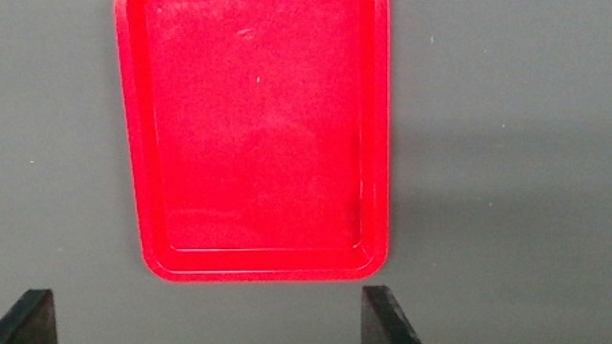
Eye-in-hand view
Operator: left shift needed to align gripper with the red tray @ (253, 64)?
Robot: no
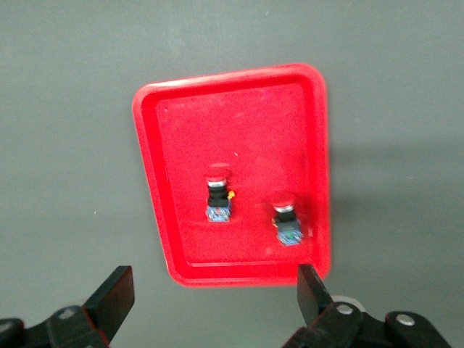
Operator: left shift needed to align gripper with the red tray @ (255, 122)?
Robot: no
